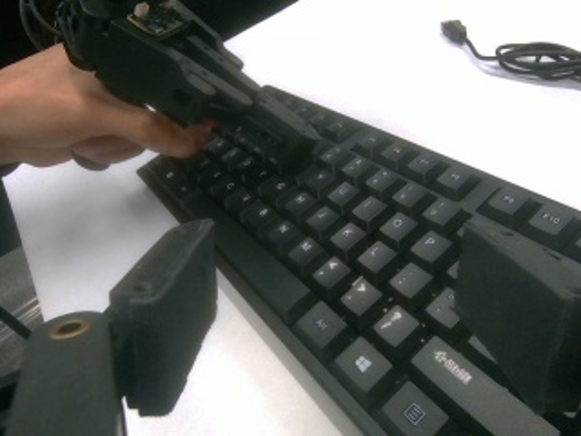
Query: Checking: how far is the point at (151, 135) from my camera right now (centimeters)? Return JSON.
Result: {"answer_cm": 22.5}
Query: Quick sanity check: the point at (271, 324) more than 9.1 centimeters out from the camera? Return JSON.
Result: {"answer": true}
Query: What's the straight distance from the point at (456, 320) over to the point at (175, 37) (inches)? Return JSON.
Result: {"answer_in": 7.5}
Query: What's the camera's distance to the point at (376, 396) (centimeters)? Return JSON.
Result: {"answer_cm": 13.7}
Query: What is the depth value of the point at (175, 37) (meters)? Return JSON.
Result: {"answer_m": 0.208}
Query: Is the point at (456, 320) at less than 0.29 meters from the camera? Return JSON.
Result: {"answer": true}
